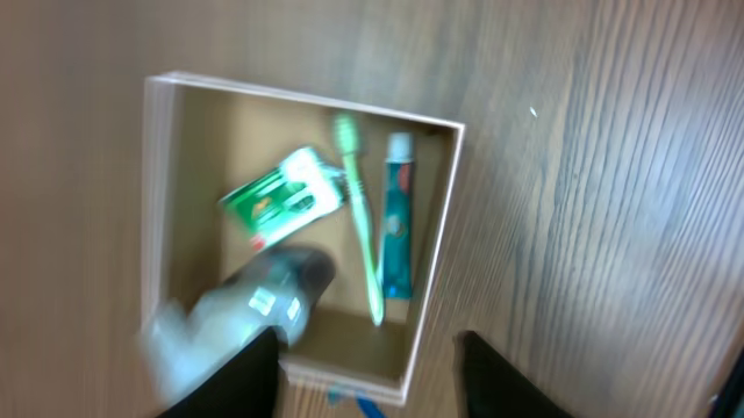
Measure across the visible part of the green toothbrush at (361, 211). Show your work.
True size ≈ 18.7 cm
Endpoints: (342, 113), (383, 319)
Apparent size = √((383 - 342)² + (319 - 113)²) = 210 px
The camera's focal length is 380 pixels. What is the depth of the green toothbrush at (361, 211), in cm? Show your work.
Depth = focal length × true size / apparent size = 380 × 18.7 / 210 = 33.8 cm
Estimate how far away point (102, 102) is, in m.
0.347
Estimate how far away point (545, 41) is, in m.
0.291
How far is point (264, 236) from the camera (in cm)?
32.1
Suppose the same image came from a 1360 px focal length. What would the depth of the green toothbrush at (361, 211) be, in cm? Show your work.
Depth = focal length × true size / apparent size = 1360 × 18.7 / 210 = 121.1 cm
